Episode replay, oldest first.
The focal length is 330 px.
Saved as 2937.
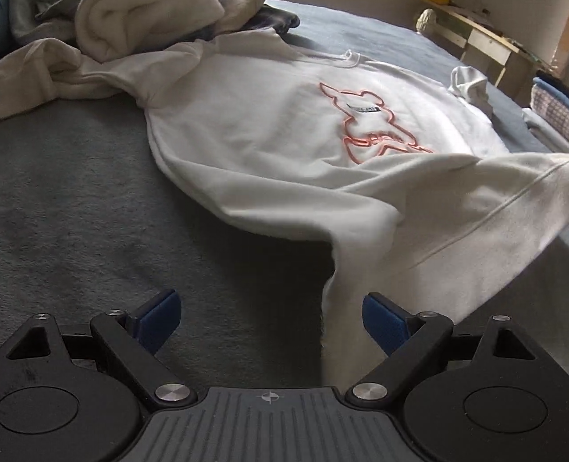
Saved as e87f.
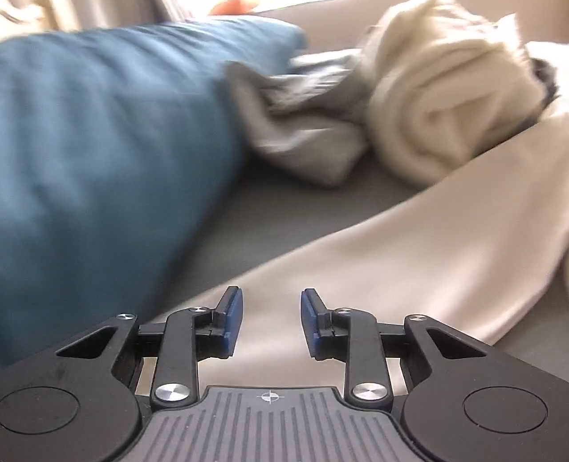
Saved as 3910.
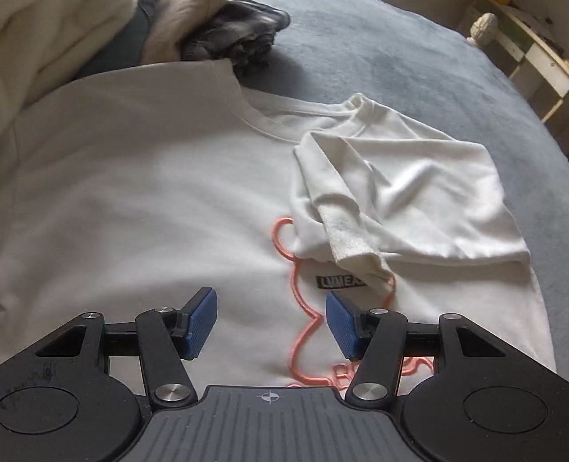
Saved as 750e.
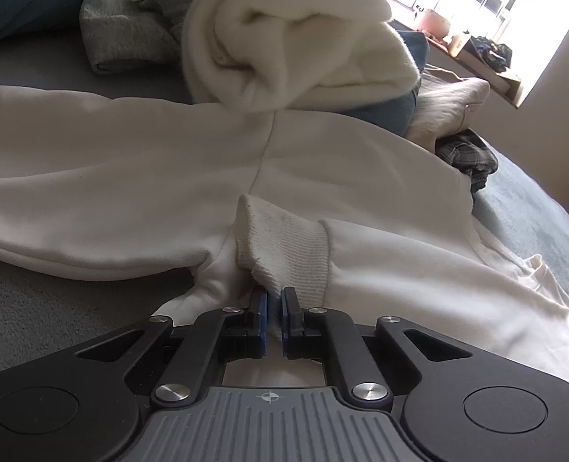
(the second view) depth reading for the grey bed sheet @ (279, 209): 33 centimetres
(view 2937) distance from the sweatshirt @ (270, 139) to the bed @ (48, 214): 21 centimetres
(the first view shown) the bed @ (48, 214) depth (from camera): 20 centimetres
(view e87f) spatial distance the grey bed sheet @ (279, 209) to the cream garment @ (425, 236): 14 centimetres
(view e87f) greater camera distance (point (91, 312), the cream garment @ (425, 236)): the cream garment @ (425, 236)
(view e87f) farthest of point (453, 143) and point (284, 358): point (453, 143)
